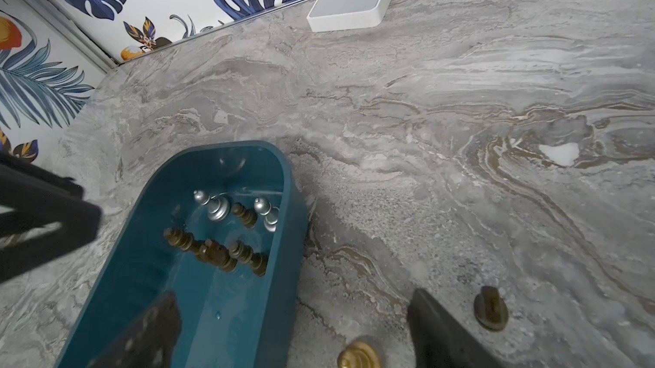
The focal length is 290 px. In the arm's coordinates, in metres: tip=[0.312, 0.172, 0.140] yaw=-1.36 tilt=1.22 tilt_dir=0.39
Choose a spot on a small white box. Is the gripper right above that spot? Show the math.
Small white box: pixel (350, 3)
Spot straight below the gripper: (381, 358)
Gap right in the image ≈ 0.030 m (measured in the arm's xy plane; from this camera angle, the point appears left of the landing spot)
Gap up in the image ≈ 0.362 m
Image right, in the arm's axes = (cos(yaw), sin(yaw)) = (cos(-1.36), sin(-1.36)) = (0.209, -0.978)
Image up, in the arm's axes = (-sin(yaw), cos(yaw)) = (0.978, 0.209)
Move = gap right * image right + gap up * image up = 0.030 * (0.209, -0.978) + 0.362 * (0.978, 0.209) = (0.360, 0.046) m
New position = tip + move = (0.312, 0.172) + (0.360, 0.046) = (0.672, 0.218) m
Distance to move = sqrt(0.360^2 + 0.046^2) = 0.363 m
Lined up (within 0.02 m)? 0.363 >= 0.02, so no
